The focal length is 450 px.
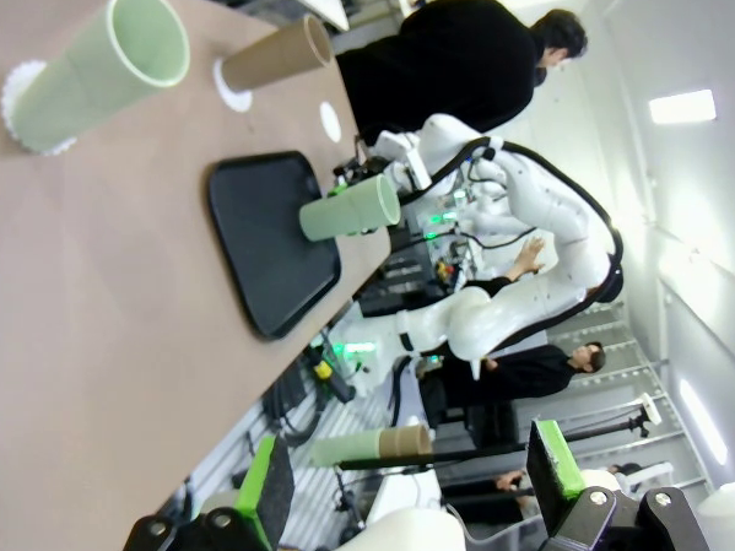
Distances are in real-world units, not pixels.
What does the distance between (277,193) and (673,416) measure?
3.887 metres

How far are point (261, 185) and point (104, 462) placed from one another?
0.476 metres

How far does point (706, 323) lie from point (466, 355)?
2.892 m

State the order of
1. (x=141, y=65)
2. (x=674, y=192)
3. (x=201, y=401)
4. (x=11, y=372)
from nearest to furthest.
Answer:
(x=11, y=372) → (x=141, y=65) → (x=201, y=401) → (x=674, y=192)

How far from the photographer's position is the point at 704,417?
264.5cm

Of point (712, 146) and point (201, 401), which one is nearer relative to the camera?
point (201, 401)

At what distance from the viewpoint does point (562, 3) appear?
10.971 feet

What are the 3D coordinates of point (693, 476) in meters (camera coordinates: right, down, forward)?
(2.407, 1.483, 2.431)

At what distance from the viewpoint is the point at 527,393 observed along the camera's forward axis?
2295 mm

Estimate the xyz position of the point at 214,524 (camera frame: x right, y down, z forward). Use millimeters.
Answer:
(-36, 58, 89)

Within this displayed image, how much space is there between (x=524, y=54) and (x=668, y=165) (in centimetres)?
273.1

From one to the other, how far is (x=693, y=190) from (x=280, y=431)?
3311mm

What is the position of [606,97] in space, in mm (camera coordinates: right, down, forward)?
(2456, -1845, 3911)

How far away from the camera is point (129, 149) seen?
43.3 cm

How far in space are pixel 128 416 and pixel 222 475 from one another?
33.9 cm

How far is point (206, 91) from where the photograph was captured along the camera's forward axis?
583mm

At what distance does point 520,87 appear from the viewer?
3.836 ft

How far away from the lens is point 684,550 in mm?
62

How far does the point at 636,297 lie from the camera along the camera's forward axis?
4.242m

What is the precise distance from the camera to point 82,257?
356mm

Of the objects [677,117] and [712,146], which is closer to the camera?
[712,146]

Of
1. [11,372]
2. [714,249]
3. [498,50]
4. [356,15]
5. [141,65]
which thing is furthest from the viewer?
[356,15]

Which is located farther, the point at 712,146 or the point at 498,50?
the point at 712,146
